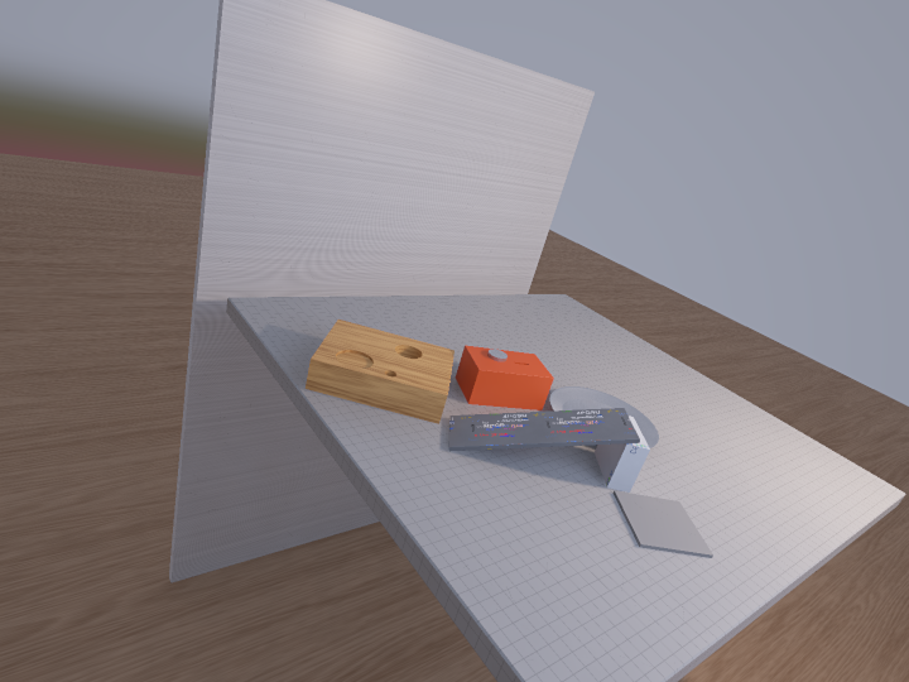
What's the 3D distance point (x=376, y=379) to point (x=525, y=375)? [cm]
23.2 centimetres
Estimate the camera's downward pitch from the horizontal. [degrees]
23°
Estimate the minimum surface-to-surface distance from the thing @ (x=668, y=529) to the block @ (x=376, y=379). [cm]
24.7 centimetres
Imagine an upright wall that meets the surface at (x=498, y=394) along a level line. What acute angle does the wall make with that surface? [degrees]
0°
